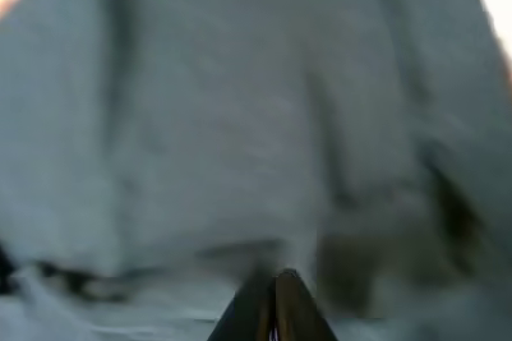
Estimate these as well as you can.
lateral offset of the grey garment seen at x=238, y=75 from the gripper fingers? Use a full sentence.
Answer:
For the fingers to line up with the grey garment seen at x=238, y=75, the hand should shift 12 millimetres to the left.
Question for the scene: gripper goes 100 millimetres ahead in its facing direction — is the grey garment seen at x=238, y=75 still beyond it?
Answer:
nope
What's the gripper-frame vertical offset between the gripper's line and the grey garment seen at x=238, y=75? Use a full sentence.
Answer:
In the wrist camera image, the vertical offset of the grey garment seen at x=238, y=75 from the gripper's pointing line is 32 millimetres up.
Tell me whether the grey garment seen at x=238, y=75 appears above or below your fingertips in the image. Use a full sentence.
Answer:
In the image, the grey garment seen at x=238, y=75 is above the fingertips.
